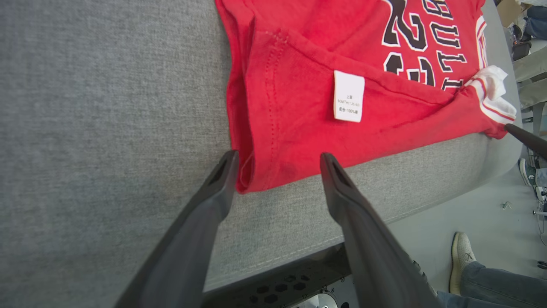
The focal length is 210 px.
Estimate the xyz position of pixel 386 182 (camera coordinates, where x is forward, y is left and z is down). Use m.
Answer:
(0.180, -0.100, 0.030)

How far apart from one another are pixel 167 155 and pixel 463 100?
27.7 centimetres

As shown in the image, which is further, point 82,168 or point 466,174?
point 466,174

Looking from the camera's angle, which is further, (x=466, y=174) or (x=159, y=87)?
(x=466, y=174)

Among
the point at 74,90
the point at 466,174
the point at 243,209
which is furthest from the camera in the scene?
the point at 466,174

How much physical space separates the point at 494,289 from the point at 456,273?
0.15m

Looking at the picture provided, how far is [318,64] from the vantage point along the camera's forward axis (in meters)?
0.13

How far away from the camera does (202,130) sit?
106mm

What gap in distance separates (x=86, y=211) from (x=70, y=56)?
65 mm

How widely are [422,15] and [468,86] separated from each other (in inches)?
3.73

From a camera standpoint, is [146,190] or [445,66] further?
[445,66]

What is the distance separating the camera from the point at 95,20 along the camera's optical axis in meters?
0.09

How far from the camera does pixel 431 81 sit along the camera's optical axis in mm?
198

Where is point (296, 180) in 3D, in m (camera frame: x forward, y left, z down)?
(0.133, -0.016, 0.021)

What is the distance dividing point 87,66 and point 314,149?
12.3 centimetres

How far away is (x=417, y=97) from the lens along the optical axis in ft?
0.60

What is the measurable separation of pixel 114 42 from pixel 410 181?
24.5 cm

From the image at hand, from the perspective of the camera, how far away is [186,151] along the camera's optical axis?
10.3 centimetres

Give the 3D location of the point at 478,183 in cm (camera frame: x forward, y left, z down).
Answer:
(28.7, -29.9, 5.3)

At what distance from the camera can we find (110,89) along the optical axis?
3.47 inches

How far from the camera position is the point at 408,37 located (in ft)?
0.61

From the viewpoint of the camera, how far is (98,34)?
0.282 ft

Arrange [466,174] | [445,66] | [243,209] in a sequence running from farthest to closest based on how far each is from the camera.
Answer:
[466,174]
[445,66]
[243,209]
